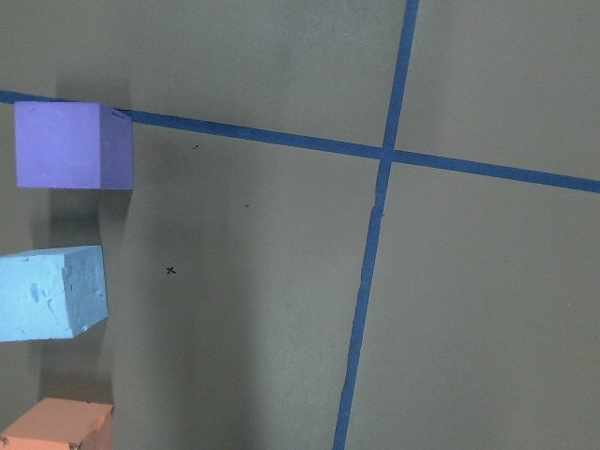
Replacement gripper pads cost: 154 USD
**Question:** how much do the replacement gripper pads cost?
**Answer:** 154 USD

**Question:** Point (40, 112) is less than 10 cm from camera, true?
**Answer:** no

**Question:** Can you see whether point (444, 116) or the purple block located at (70, 145) is farther from the camera? Reply in plain English.
**Answer:** Given point (444, 116) and the purple block located at (70, 145), the farther one from the lens is point (444, 116).

**Question:** So how far away from us is the blue block located at (52, 292) in this picture? Use cm. Reply in plain English.
**Answer:** The blue block located at (52, 292) is at a depth of 30.2 cm.

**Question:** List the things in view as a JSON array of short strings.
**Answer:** ["purple block", "light blue block", "orange block", "blue lines", "grey surface"]

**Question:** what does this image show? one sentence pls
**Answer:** Three colored blocks sit along the left side of a grey surface marked with two crossing blue lines.

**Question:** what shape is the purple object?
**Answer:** Cube-like block

